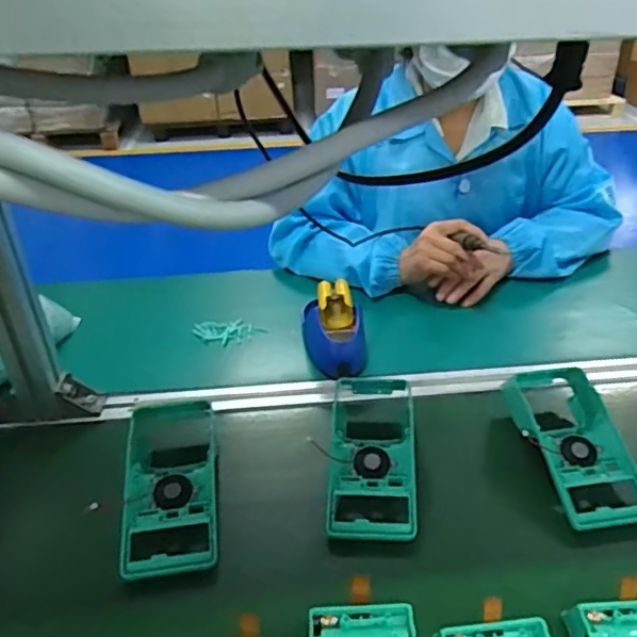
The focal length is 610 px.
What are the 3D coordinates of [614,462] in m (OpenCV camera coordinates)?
(0.284, 0.139, 0.580)

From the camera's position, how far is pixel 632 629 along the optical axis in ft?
1.38

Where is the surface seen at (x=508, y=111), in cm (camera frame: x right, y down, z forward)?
(29.7, -32.3, 95.3)

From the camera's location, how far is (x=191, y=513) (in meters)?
0.55

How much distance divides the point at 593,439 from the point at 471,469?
131 mm

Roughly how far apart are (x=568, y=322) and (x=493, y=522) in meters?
0.38

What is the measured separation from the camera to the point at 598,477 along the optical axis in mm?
570

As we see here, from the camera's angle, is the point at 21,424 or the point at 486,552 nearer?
the point at 486,552

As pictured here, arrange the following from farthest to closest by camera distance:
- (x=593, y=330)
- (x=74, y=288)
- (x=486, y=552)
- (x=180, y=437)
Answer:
(x=74, y=288)
(x=593, y=330)
(x=180, y=437)
(x=486, y=552)

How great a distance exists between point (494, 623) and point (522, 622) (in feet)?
0.06

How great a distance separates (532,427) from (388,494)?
160 mm

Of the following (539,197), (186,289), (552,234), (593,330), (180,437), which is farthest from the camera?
(186,289)

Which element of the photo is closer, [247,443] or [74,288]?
[247,443]

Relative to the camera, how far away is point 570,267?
0.93 metres

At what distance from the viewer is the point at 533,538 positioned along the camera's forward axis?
54.8cm

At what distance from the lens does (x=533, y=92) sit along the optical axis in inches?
37.29

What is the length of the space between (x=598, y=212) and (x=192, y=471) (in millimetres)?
745

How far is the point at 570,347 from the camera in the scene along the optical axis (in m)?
0.82

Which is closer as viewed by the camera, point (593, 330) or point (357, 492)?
point (357, 492)

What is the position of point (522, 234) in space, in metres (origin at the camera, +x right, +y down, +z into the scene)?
(0.303, -0.124, 0.904)

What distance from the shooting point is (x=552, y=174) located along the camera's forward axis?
97.9 cm

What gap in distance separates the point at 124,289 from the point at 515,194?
0.78 meters

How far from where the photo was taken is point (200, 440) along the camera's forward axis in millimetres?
646
